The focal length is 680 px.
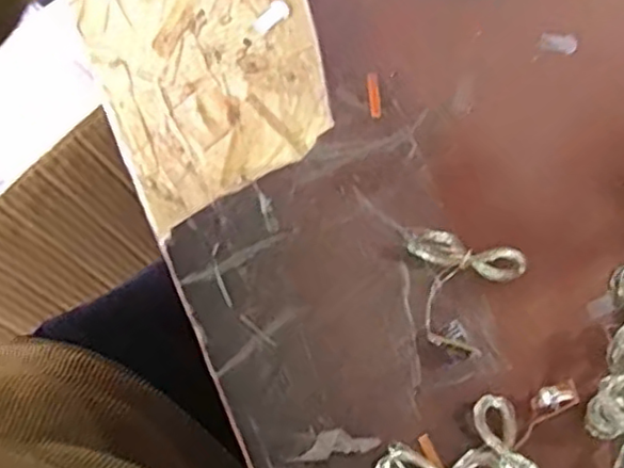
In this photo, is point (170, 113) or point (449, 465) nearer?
point (449, 465)

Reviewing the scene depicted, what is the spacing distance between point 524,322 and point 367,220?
0.083 m

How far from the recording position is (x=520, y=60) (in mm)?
319

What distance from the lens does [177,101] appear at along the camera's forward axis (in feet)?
1.050

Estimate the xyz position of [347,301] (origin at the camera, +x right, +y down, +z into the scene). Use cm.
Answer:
(1.6, 3.0, 30.1)

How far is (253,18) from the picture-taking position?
327 mm

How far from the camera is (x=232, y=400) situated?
0.293m

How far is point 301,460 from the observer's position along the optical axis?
0.287 metres

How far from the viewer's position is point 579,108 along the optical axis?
313 mm

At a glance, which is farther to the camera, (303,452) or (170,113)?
(170,113)

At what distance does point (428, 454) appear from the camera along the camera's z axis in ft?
0.935

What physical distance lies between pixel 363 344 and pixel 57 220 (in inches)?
14.47

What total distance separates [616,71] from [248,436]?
0.238 metres

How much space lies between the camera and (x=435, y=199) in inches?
12.17

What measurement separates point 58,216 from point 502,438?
424mm

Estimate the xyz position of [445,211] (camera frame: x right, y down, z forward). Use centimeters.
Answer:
(6.1, -1.0, 30.8)

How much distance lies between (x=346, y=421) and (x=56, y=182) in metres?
0.363

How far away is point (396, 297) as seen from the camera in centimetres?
30.0

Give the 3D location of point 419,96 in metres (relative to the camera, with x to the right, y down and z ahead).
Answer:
(0.051, -0.065, 0.315)

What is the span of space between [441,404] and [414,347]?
0.088 ft
